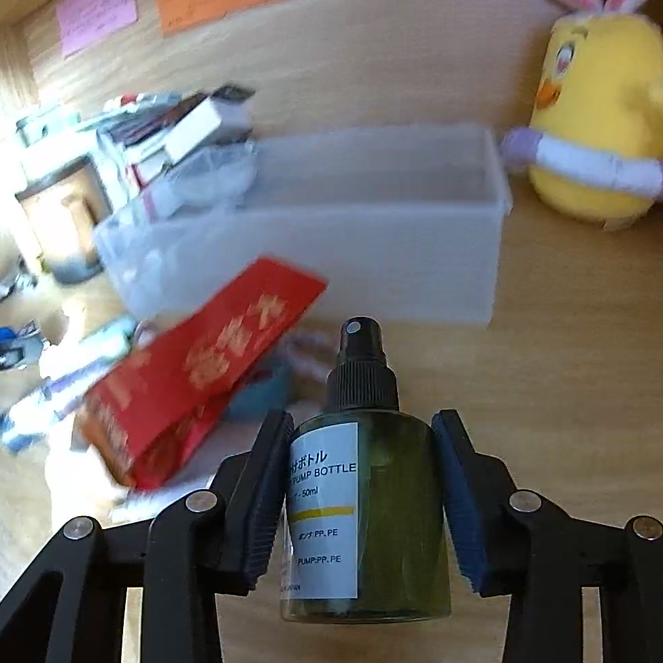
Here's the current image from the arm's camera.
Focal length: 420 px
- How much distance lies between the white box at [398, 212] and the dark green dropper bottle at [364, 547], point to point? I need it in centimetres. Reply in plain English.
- A straight line from the white box at [398, 212] to the dark green dropper bottle at [364, 547] would be 15.0 cm long.
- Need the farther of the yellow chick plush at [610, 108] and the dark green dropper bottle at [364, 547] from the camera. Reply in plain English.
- Of the yellow chick plush at [610, 108] and the dark green dropper bottle at [364, 547], the camera is farther from the yellow chick plush.
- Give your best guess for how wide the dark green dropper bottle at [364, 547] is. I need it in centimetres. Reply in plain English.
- The dark green dropper bottle at [364, 547] has a width of 3.6 cm.
